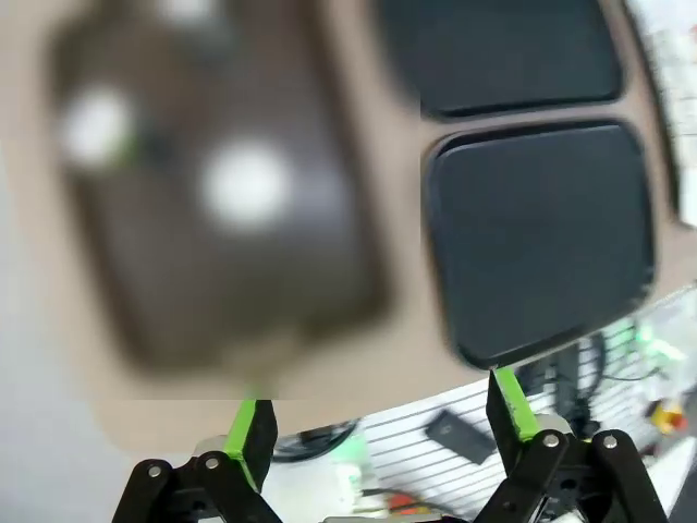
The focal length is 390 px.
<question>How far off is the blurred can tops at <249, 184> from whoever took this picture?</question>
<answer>Close to 34.8 centimeters.</answer>
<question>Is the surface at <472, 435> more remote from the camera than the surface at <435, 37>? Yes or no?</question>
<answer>yes</answer>
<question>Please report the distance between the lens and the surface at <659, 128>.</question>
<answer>Roughly 41.6 centimeters.</answer>
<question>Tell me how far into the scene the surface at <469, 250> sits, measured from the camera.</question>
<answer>It's roughly 40.2 centimeters from the lens.</answer>
